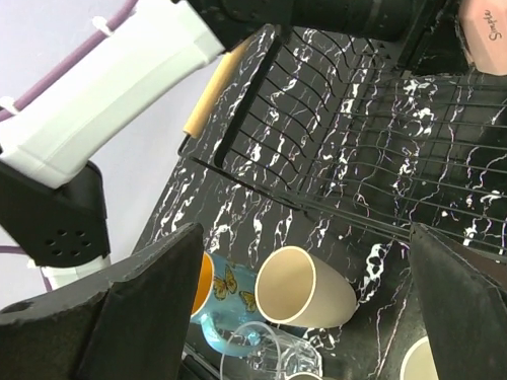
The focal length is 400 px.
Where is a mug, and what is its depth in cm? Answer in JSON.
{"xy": [225, 301], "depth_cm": 46.6}
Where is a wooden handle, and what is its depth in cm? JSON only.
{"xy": [218, 81], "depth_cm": 47.4}
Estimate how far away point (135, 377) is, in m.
0.09
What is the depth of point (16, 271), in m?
0.71
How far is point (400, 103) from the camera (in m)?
0.56
